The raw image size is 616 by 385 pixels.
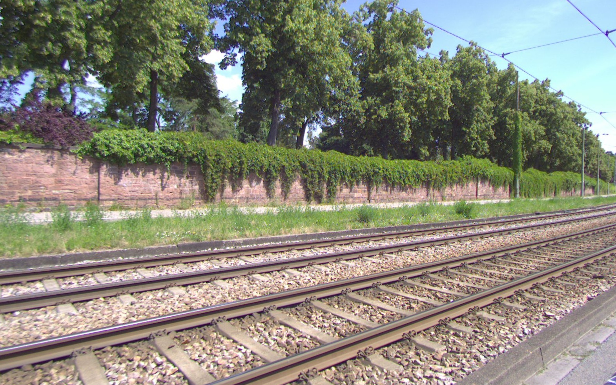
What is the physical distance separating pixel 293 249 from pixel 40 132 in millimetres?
11005

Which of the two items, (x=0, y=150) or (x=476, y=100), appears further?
(x=476, y=100)

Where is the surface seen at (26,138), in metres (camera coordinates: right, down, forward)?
(-8.95, -1.66, 12.33)

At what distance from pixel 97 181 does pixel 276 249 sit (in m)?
8.68

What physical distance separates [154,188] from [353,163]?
1138cm

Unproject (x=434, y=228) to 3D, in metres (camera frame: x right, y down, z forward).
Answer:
(4.02, 1.09, 12.35)

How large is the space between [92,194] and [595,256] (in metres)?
14.6

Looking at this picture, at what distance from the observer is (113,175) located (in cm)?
1390

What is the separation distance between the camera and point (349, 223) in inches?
466

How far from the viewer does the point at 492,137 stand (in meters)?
46.3

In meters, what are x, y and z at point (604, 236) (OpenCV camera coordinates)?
(9.42, 1.33, 12.42)

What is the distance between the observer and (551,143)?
52.1 meters

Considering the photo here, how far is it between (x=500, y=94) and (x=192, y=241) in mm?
48544

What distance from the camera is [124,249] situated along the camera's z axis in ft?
23.4

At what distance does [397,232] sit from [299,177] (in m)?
9.52

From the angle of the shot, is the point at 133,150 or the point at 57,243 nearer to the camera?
the point at 57,243

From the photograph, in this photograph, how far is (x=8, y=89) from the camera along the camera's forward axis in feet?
67.3

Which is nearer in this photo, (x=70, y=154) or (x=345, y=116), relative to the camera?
(x=70, y=154)

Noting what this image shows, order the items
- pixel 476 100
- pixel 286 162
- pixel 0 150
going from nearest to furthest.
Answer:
pixel 0 150, pixel 286 162, pixel 476 100

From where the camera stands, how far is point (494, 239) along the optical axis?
10643 millimetres

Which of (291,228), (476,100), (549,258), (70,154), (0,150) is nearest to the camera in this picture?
(549,258)

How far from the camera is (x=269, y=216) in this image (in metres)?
12.1

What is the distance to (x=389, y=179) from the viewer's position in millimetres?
25083
